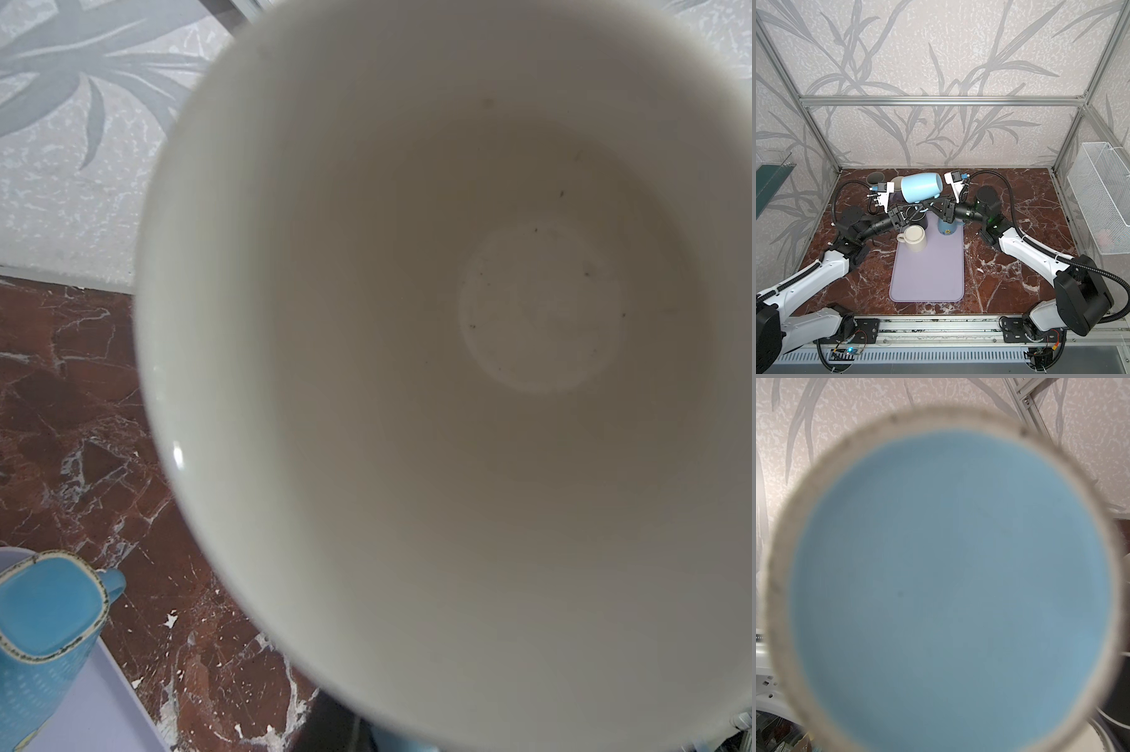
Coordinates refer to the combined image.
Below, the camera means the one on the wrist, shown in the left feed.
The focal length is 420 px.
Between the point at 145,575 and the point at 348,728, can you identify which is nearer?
the point at 348,728

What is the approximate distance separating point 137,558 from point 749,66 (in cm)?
98.8

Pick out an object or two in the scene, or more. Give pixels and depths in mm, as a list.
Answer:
- leaf-patterned wall [9,144]: 456 mm
- lilac mat [96,715]: 301 mm

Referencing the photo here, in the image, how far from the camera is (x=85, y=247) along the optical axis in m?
0.596

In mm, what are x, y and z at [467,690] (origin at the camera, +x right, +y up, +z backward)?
(14, -45, -63)

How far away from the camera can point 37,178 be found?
496mm

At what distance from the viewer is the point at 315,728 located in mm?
61

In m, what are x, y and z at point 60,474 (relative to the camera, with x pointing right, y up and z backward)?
(-0.274, -0.081, -0.399)

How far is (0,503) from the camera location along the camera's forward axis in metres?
0.352

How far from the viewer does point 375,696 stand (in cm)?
6.0

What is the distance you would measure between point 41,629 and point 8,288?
41.3 cm

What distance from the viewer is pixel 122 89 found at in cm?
48.3

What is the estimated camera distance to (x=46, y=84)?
43.8 cm

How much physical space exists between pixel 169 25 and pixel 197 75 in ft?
0.184

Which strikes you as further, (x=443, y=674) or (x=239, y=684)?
(x=239, y=684)

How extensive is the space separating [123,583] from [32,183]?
42.9cm

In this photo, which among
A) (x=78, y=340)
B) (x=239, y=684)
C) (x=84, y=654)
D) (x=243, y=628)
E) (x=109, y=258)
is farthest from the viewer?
(x=109, y=258)

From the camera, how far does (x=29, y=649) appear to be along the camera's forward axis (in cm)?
21.5
